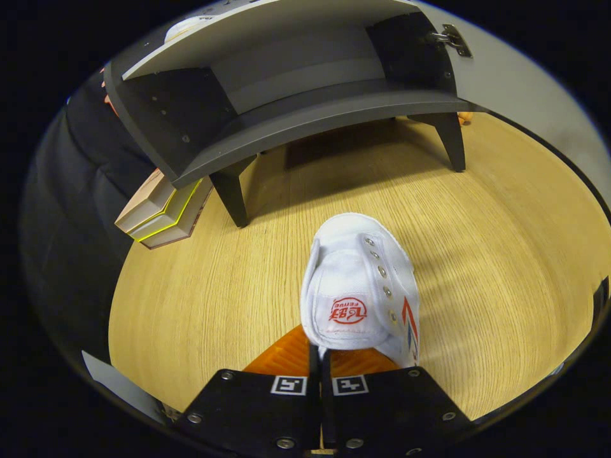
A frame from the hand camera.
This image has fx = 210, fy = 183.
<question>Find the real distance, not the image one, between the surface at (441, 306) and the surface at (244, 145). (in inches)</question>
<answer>My estimate is 9.3 inches.</answer>
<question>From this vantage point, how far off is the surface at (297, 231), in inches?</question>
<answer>Roughly 9.8 inches from the viewpoint.</answer>
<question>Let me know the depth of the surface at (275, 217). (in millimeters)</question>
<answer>Its depth is about 282 millimeters.</answer>
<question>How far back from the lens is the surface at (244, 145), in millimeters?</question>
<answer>175 millimeters or so.</answer>
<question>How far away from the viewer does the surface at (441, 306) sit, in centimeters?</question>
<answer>Its depth is about 13.4 centimeters.</answer>
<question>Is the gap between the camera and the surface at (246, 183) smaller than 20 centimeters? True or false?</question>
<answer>false</answer>
